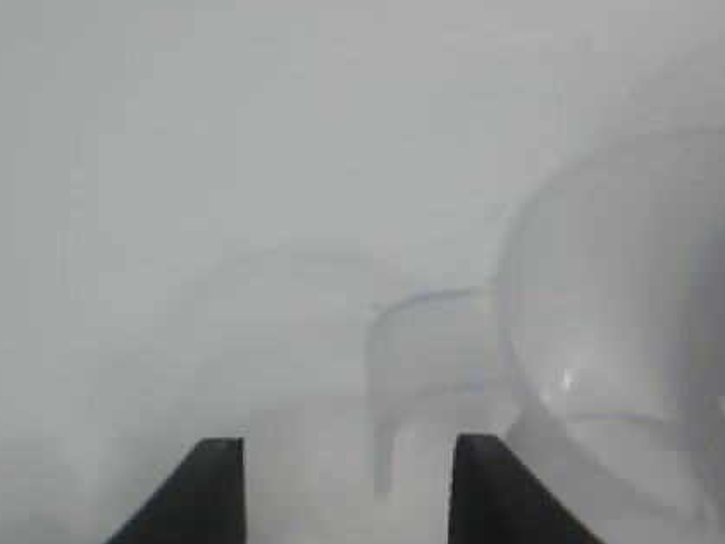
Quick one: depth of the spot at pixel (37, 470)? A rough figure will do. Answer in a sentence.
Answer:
The depth is 0.20 m.
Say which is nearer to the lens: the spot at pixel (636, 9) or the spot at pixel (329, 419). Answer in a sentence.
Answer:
The spot at pixel (329, 419) is closer to the camera.
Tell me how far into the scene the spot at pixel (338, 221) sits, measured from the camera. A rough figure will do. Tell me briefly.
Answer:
0.25 m or so.
